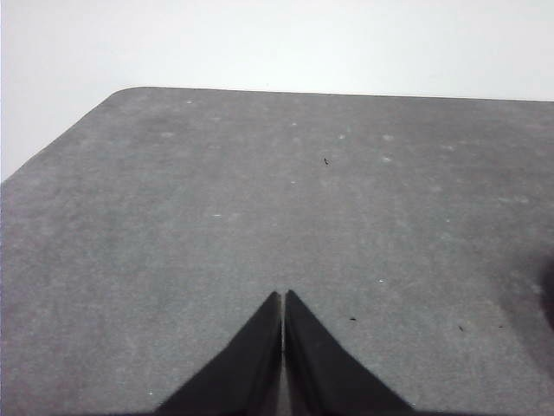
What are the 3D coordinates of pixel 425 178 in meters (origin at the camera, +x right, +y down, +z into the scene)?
(0.162, -0.034, 0.450)

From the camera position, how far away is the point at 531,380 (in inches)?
9.26

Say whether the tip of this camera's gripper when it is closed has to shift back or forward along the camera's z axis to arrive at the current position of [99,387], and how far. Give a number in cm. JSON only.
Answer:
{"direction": "forward", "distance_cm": 10.0}

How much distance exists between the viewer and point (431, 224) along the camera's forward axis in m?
0.37

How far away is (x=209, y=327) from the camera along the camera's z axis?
0.26m

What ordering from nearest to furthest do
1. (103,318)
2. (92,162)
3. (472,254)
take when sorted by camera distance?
(103,318)
(472,254)
(92,162)

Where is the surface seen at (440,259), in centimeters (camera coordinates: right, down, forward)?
(13.1, 4.3, 32.9)

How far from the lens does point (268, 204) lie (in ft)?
1.29

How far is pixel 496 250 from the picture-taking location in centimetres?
34.2

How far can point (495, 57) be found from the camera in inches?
26.62

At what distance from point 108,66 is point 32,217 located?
409 millimetres

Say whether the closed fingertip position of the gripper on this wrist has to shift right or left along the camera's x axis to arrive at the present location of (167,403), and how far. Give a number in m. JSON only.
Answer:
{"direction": "left", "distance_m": 0.021}

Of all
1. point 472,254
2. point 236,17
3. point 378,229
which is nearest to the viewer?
point 472,254

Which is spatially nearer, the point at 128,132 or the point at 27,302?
the point at 27,302

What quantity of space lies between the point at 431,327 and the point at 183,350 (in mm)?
164

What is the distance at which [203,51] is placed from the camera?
667mm

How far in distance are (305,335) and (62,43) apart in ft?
2.43

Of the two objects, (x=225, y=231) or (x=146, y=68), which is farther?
(x=146, y=68)

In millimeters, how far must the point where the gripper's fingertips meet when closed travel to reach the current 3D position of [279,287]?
175

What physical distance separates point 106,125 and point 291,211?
331mm

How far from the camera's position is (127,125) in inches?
21.95

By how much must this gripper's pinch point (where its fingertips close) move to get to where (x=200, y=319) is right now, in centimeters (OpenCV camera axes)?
(-5.7, 4.6, 14.4)

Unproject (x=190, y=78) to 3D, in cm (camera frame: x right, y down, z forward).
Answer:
(-16.4, -22.8, 69.1)

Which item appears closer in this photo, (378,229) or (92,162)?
(378,229)

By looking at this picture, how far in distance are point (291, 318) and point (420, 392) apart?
0.17 m

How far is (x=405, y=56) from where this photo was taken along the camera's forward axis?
26.55 inches

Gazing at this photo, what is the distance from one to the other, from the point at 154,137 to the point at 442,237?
377 millimetres
